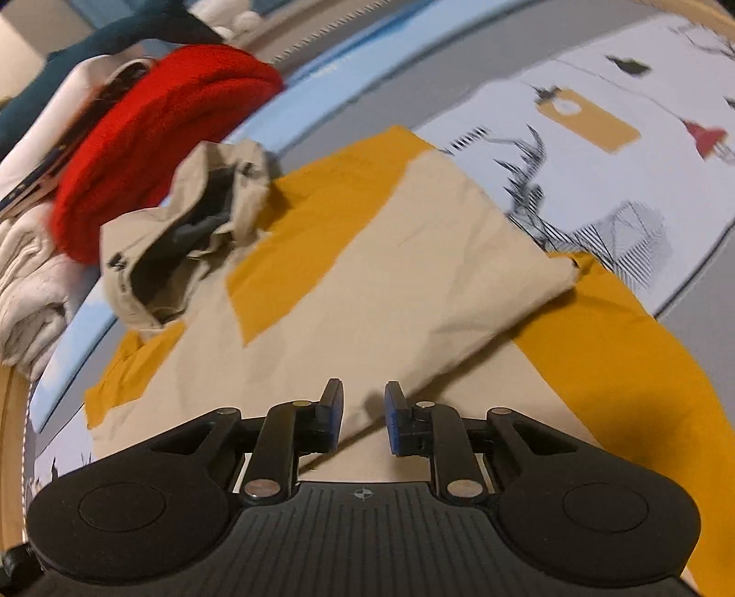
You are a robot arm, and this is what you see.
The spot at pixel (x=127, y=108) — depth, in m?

about 0.431 meters

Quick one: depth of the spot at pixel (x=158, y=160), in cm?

about 51.0 centimeters

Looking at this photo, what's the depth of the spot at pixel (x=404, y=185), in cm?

about 26.7 centimeters

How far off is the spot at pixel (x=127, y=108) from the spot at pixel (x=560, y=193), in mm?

about 679 millimeters

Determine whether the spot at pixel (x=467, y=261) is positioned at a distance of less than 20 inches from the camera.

yes

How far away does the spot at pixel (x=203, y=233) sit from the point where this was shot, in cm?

about 35.8 centimeters

